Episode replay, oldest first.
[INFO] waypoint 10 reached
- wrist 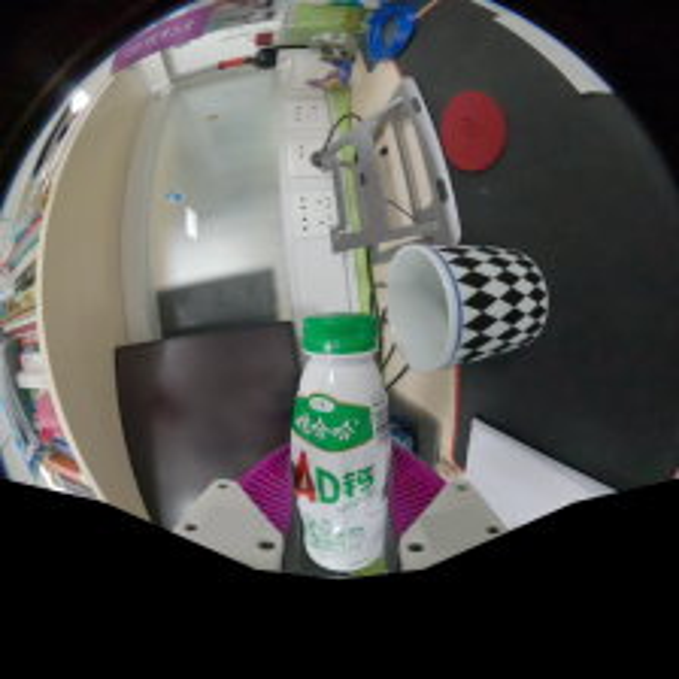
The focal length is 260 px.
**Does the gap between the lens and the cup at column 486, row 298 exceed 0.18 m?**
No.

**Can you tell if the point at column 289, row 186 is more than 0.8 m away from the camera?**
No.

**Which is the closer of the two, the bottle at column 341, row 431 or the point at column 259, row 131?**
bottle at column 341, row 431

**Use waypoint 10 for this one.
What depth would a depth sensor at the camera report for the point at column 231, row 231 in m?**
0.425

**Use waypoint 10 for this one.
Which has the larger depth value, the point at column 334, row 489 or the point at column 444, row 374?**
point at column 444, row 374

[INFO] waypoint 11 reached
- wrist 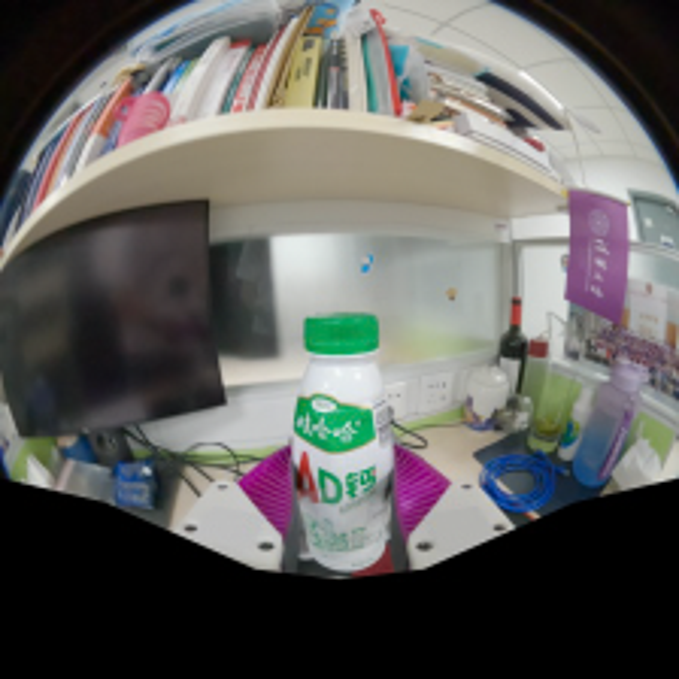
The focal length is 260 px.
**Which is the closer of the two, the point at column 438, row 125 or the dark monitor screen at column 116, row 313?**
point at column 438, row 125

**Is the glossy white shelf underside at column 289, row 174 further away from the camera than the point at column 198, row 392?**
No.

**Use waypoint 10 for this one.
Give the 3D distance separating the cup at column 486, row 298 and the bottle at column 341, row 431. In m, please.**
0.103

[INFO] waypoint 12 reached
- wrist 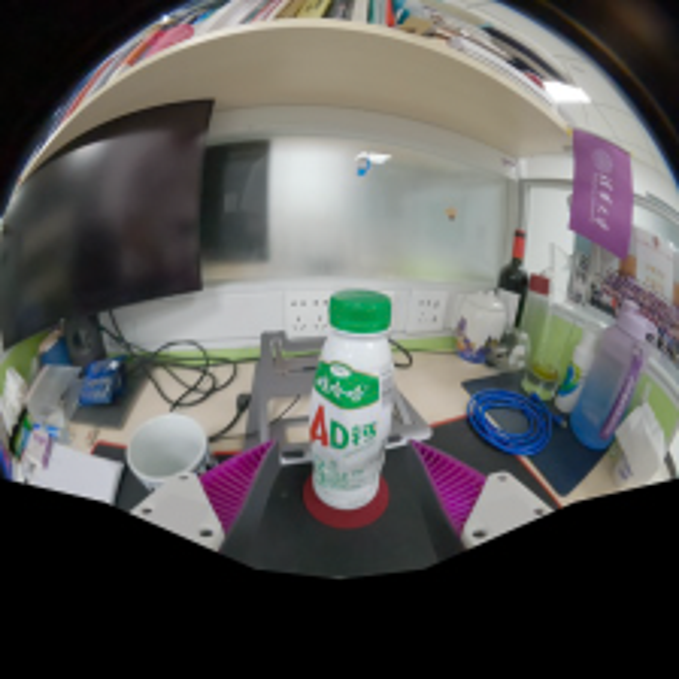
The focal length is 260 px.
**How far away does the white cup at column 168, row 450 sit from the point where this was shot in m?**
0.194

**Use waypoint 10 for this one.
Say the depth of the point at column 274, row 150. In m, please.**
0.410

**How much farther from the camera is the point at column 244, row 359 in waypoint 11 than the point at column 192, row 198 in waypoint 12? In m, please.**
0.165

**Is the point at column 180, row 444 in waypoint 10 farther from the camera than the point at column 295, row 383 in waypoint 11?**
No.

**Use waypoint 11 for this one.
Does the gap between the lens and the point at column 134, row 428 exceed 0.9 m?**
No.

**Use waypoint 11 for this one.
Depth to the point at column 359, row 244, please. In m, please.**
0.473

